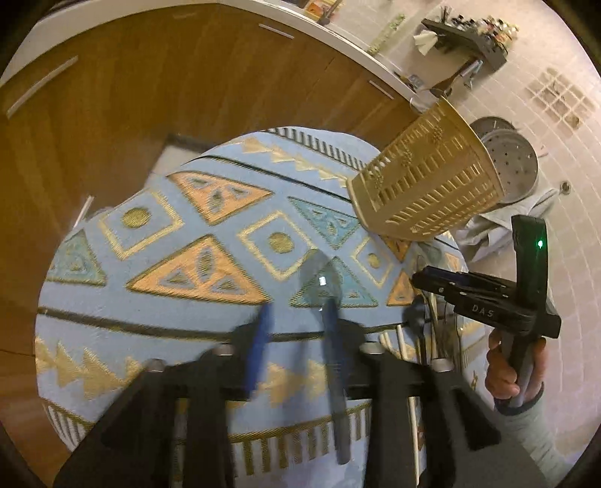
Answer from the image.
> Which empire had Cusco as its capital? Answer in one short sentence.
Cusco was the capital of the Inca Empire.
> How far off is the black spoon seen at 413,319 from whoever took this picture? Tell me briefly.
Maybe 199mm.
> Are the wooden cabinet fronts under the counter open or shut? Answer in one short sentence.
The wooden cabinet fronts are shut.
> So how far away from us is the spot at pixel 316,232 in this picture? Tell me briefly.
191mm, roughly.
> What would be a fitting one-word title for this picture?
Kitchen
> Determine whether the patterned blue mat seen at 169,270 is positioned farther from the camera than the cream slatted utensil basket seen at 428,187. True or false?
False.
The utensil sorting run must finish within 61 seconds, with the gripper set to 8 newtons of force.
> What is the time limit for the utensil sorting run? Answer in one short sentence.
The time limit is 61 seconds.
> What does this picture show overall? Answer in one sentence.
It shows a kitchen scene with utensils and a slatted basket on a blue patterned cloth, while a hand holds a black gripper device at the right.
> Is distance camera to the spot at pixel 365,197 smaller than 500mm? True or false?
True.
